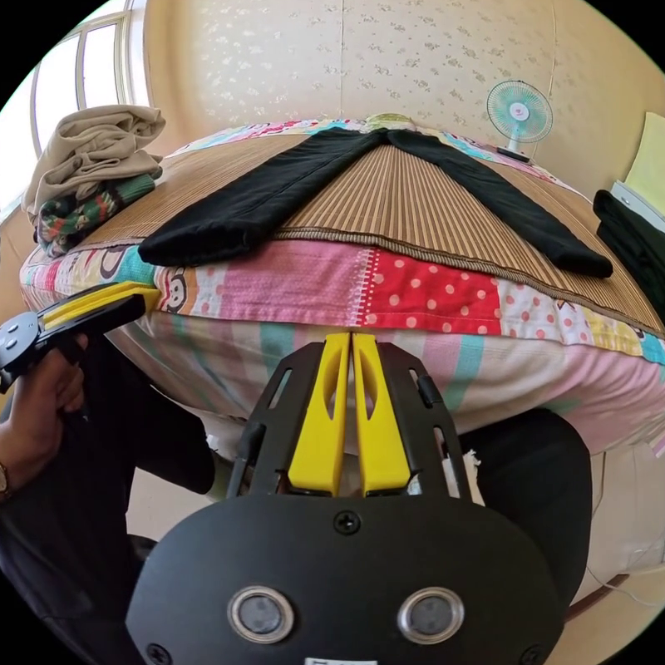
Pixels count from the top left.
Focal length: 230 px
[request] Report the depth value at the surface at column 400, row 298. Tell me briefly.
[reply] Approximately 0.161 m.
[request] How far off is the surface at column 496, row 359 from whoever took this picture? Tell me briefly.
[reply] About 0.148 m.
[request] How much further away from here is the surface at column 530, row 209 than the surface at column 517, row 264? Answer in a sentence.
[reply] The surface at column 530, row 209 sits 0.093 m further back.
[request] Is distance camera to the surface at column 397, row 275 smaller than 0.4 m? (Y/N)
[reply] Y.
[request] Range to the surface at column 475, row 262? Tell me briefly.
[reply] Looks like 0.168 m.
[request] distance camera the surface at column 530, row 406
Tell me briefly.
[reply] Roughly 0.156 m.
[request] I'd like to know the distance between the surface at column 530, row 209 and the surface at column 530, row 406. Tell me briefly.
[reply] Roughly 0.326 m.
